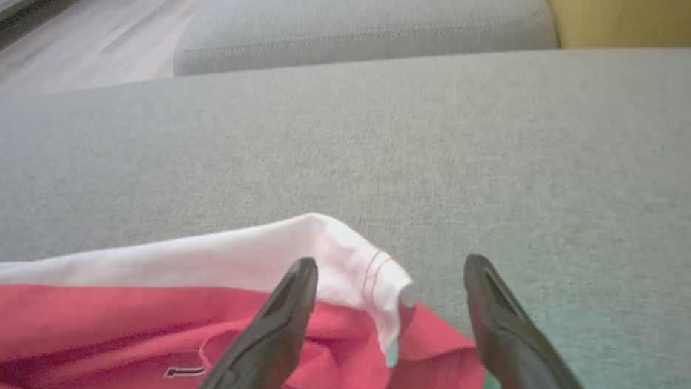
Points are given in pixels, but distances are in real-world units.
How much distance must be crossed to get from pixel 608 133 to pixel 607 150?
0.053ft

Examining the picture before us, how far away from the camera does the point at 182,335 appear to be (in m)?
0.143

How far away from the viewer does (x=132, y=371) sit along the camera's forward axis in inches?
5.69

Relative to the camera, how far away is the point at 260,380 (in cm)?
7.1

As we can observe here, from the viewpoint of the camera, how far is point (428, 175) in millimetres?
201

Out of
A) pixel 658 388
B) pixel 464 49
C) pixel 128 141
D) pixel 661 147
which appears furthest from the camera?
pixel 464 49

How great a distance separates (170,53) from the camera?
1.548 meters

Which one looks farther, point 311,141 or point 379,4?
point 379,4

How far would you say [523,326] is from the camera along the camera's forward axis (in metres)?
0.074

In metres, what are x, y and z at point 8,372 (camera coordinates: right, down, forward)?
(-0.133, 0.070, 0.144)

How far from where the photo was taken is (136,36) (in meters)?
1.791

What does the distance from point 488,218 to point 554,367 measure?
0.378 feet

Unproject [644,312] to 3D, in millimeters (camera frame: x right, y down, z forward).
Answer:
(118, 46, 126)

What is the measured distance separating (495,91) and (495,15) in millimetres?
276

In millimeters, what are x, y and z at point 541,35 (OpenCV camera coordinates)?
(257, -209, 477)

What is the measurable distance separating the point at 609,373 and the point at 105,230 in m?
0.261

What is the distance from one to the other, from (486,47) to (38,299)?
0.499 metres

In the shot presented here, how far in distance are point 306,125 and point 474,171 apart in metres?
0.123

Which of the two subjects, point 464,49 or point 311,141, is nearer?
point 311,141

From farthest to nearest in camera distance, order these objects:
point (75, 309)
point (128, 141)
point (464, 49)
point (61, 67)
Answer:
point (61, 67)
point (464, 49)
point (128, 141)
point (75, 309)

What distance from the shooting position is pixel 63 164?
0.961 ft

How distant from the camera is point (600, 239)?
0.152 m
